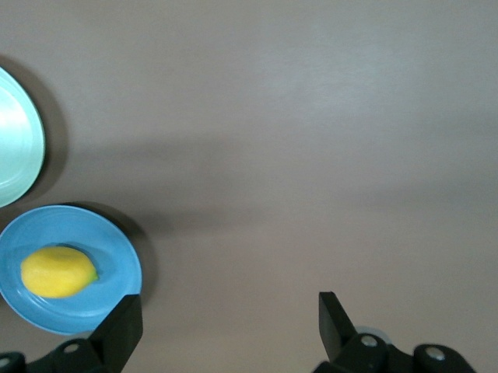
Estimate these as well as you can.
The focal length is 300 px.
**If grasping right here misses the lemon, should the retry be further to the right or left in the camera view?**
Left

**For a person standing where the camera is and facing the same way, which hand, left or right, is farther from the lemon?**
Right

